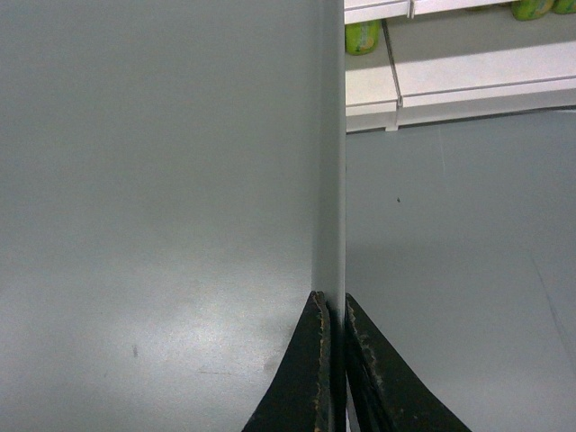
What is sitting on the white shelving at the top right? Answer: Green cans
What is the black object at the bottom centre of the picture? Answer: The gripper's fingers
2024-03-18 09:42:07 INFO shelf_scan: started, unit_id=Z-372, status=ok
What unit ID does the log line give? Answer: The log line gives the unit ID as Z-372.
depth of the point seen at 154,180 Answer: That's 123 mm.
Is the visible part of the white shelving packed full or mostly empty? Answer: Mostly empty
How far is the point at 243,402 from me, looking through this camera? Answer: 98 mm or so.
